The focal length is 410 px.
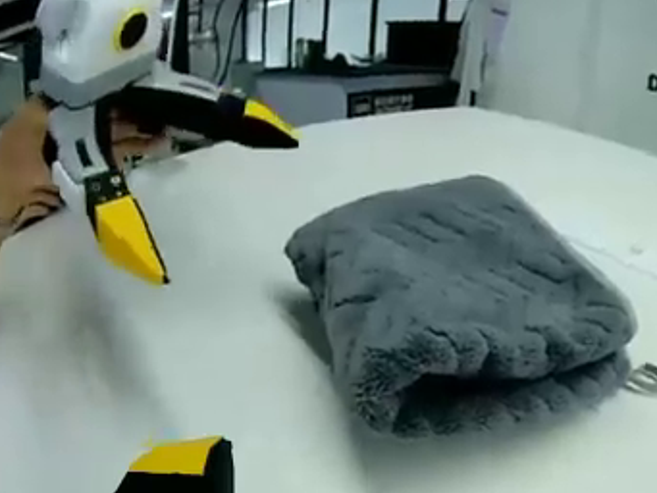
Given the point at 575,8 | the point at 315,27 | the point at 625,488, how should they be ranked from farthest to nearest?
the point at 315,27, the point at 575,8, the point at 625,488

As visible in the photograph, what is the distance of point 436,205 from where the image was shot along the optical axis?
24.1 centimetres

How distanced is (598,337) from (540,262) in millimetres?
57

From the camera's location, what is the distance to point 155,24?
8.34 inches

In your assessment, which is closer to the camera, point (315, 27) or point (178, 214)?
point (178, 214)

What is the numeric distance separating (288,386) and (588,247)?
303 millimetres

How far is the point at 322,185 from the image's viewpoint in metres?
0.511

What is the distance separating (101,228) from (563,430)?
0.814ft

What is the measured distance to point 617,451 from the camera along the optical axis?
0.145 meters

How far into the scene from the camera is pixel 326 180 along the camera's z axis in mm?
533

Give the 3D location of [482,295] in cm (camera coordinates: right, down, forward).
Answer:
(7.1, 2.3, 17.7)

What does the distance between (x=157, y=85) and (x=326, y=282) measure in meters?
0.177

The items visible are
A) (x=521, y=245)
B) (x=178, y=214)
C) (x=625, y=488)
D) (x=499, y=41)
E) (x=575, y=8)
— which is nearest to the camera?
(x=625, y=488)

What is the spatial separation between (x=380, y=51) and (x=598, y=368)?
15.205 feet

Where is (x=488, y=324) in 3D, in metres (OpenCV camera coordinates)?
(0.064, 0.032, 0.153)

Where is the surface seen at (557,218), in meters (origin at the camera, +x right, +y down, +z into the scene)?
(0.247, -0.033, 0.391)

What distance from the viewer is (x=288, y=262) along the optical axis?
0.342 metres

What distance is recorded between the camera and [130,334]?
27.2cm

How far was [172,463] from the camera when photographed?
8.6 cm

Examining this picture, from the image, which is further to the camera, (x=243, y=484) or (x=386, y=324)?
(x=243, y=484)

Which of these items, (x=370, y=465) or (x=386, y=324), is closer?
(x=386, y=324)

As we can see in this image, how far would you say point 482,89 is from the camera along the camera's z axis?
2504 millimetres

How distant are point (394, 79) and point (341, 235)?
2359 mm
